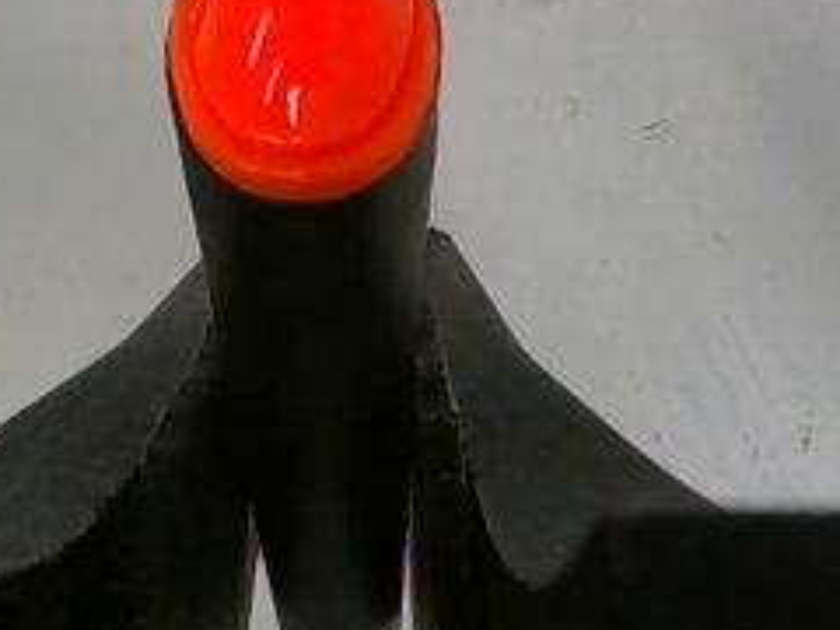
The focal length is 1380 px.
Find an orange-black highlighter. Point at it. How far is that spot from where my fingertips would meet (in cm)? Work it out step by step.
Where the fingertips would meet: at (341, 264), depth ≈ 14.9 cm
Orange-black highlighter: at (302, 47), depth ≈ 7.8 cm
Forward = object depth − fingertip depth = 7.8 − 14.9 = -7.1 cm
Right of the fingertips ≈ 0.1 cm
Down from the fingertips ≈ -2.0 cm
Total distance = √(forward² + right² + down²) = √((-7.1)² + 0.1² + (-2.0)²) = 7.4 cm
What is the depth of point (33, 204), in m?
0.366
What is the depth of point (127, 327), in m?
0.341
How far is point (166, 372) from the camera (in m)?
0.100
